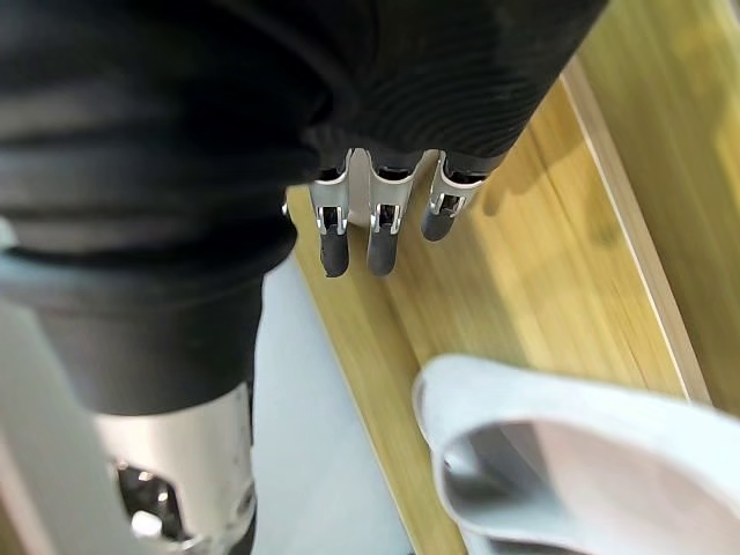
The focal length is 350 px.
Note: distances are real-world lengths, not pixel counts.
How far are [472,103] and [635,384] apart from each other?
156 mm

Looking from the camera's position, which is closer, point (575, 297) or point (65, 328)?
point (65, 328)

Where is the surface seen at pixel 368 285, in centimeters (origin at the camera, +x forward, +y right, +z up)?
(34.3, 0.7, 0.6)

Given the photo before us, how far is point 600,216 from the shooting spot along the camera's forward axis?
147mm

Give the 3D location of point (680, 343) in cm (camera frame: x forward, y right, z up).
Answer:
(15.0, 13.8, -2.3)

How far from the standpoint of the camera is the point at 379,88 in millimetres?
57

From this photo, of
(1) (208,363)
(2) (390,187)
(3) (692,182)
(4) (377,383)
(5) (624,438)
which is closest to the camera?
(1) (208,363)

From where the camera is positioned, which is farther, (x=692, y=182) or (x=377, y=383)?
(x=377, y=383)

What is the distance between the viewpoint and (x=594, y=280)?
15.5 cm

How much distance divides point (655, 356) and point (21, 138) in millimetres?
201

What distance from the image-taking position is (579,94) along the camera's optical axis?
147 millimetres

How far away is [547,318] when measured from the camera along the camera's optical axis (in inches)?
7.26

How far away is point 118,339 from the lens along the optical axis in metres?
0.05

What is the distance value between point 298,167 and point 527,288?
0.549 feet

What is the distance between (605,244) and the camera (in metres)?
0.15

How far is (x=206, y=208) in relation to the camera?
46 millimetres

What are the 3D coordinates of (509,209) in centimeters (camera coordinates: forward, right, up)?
(17.8, 7.6, 4.2)

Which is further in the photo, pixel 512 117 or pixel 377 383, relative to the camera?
pixel 377 383

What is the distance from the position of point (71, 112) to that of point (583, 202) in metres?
0.17

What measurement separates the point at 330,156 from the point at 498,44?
3.6cm

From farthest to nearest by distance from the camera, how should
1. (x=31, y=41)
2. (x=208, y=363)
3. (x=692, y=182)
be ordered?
(x=692, y=182) → (x=208, y=363) → (x=31, y=41)

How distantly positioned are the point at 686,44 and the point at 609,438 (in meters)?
0.24

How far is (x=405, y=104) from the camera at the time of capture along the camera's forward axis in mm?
62
